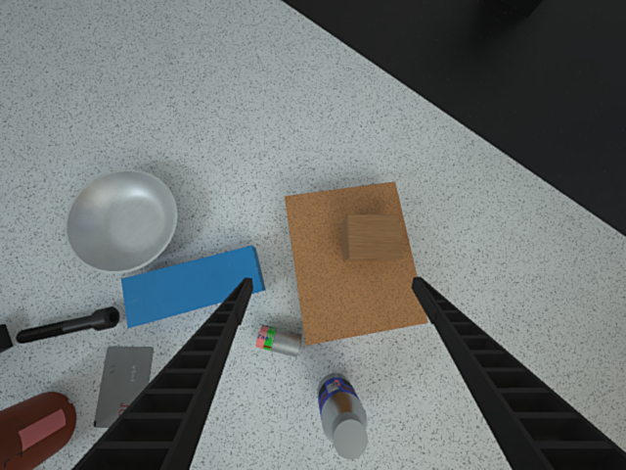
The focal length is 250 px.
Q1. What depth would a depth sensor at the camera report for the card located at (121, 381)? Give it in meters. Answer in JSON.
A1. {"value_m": 0.290}

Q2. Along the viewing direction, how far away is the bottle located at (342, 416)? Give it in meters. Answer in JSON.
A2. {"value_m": 0.220}

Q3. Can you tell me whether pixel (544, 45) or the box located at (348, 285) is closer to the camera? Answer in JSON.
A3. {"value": "box located at (348, 285)"}

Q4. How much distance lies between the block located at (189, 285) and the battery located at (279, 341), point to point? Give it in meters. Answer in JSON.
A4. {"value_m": 0.123}

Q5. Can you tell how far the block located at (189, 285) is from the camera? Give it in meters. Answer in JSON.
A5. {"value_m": 0.288}

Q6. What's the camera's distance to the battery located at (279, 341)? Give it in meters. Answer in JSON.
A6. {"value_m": 0.284}

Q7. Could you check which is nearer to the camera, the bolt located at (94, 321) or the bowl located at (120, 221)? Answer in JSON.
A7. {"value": "bolt"}

